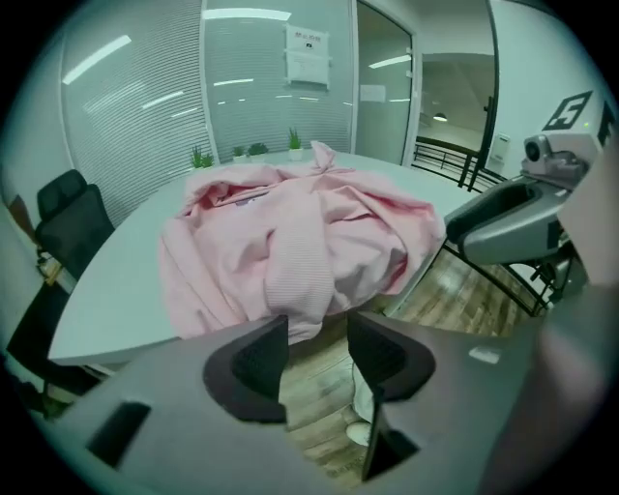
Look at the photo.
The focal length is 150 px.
Query: how far away is point 382,365 from the camera in this shot
Result: About 0.069 metres.
Query: What's the camera depth reading for point 362,200?
Result: The depth is 0.165 metres.
Query: Next: depth of point 356,120 minus depth of point 309,360.
Result: Depth difference is 0.372 metres.
